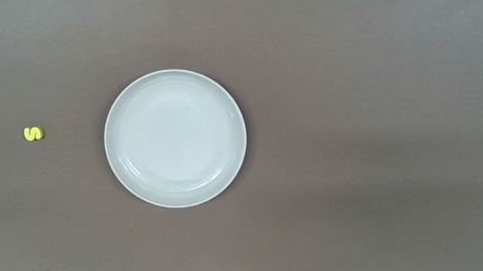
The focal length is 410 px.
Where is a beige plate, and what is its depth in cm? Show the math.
Position in the image: (175, 139)
Edge pixels: (104, 138), (247, 138)
Size in the image = 247 - 104 = 143 px
Actual size ≈ 20.0 cm
Distance = focal length * actual size / size in the image = 410 * 20.0 / 143 = 57.3 cm
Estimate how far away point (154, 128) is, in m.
0.59
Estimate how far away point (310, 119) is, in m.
0.59
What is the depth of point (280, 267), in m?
0.64
